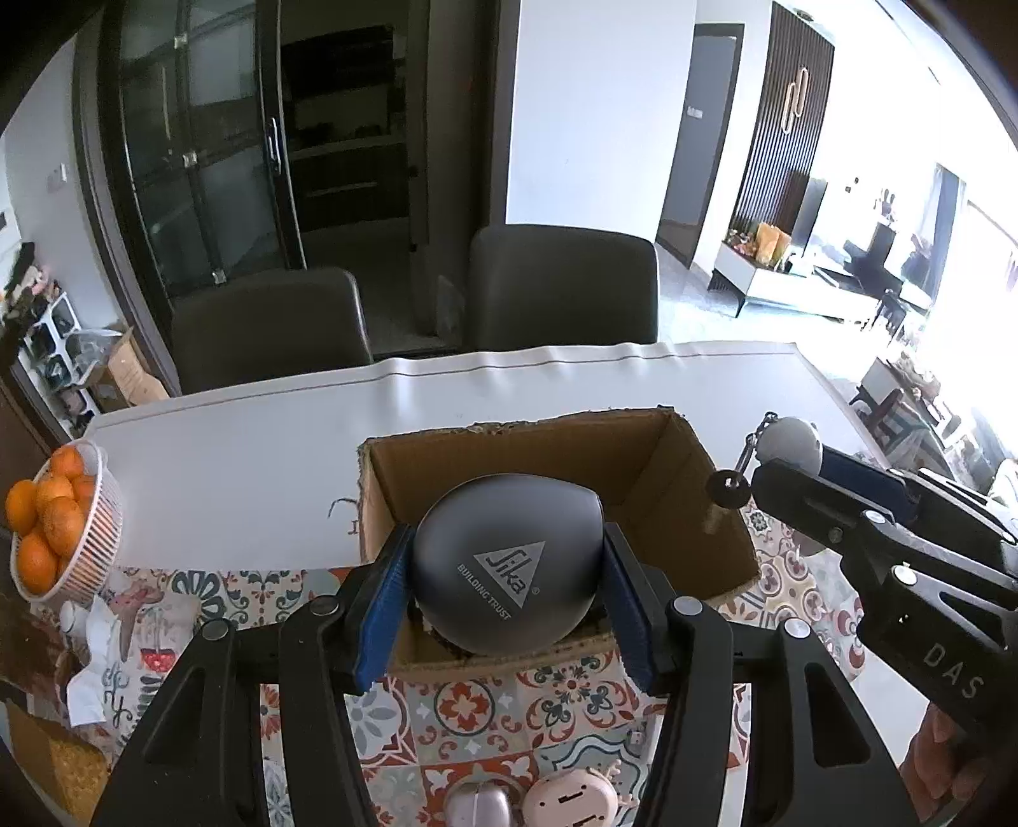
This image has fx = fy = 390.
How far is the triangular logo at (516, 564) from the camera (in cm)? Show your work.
Physical size ~ 1.6 cm
Edge pixels: (497, 582), (541, 541)
Size in pixels = sqrt((541 - 497)**2 + (582 - 541)**2) = 60 px
Distance = focal length * physical size / size in pixels = 390 * 1.6 / 60 = 10.4 cm
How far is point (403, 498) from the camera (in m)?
0.300
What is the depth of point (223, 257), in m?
1.083
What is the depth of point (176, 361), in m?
0.490
